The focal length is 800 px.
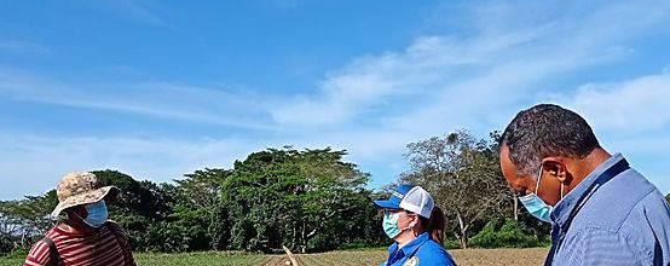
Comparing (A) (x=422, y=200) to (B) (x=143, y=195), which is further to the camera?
(B) (x=143, y=195)

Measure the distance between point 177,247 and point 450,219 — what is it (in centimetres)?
1646

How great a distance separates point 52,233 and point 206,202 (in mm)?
53340

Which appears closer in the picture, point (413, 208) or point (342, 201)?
point (413, 208)

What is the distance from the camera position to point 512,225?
4264 cm

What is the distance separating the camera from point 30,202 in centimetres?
5111

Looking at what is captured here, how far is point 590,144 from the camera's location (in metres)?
1.79

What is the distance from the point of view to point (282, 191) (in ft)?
164

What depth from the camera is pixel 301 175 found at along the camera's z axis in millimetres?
52226

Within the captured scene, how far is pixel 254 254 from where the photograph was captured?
44.0 metres

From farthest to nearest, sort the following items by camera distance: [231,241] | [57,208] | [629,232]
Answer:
[231,241] → [57,208] → [629,232]

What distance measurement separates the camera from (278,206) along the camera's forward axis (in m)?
46.4

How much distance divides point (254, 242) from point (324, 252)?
405 cm

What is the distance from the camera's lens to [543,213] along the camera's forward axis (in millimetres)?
2181

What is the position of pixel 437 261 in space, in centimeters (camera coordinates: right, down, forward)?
(41, 52, 326)

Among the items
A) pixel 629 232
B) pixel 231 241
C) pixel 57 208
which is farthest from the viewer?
pixel 231 241

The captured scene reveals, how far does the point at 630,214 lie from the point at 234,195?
4712 centimetres

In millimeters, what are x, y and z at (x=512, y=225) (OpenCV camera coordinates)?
(9342, 4883, 42645)

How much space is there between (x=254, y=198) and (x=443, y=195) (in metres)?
11.1

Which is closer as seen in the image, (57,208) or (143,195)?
(57,208)

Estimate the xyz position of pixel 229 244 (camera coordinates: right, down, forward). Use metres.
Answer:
(-6.34, 6.70, 47.90)

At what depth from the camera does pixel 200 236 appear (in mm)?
49434

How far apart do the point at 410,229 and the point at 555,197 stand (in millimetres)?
1661
